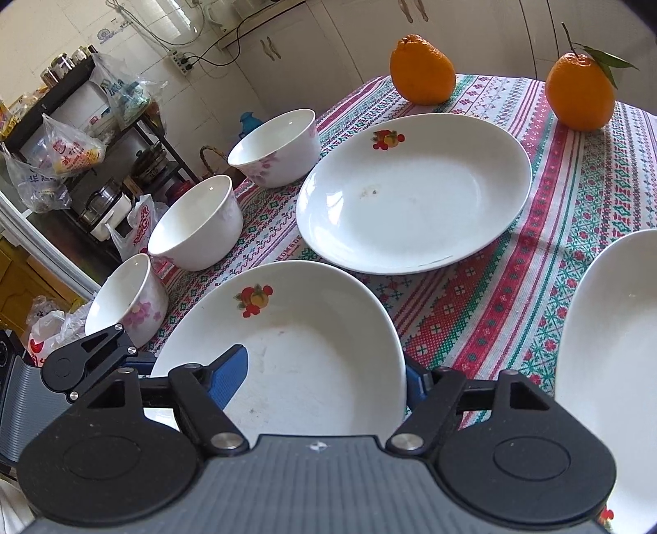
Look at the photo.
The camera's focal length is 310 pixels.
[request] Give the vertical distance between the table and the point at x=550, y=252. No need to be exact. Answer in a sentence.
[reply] Its height is 0 inches.
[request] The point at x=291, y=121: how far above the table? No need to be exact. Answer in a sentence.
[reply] It's 2 inches up.
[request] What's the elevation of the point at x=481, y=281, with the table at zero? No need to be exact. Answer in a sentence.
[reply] It's 0 inches up.
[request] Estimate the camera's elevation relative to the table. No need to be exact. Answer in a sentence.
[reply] The camera is at 6 inches.
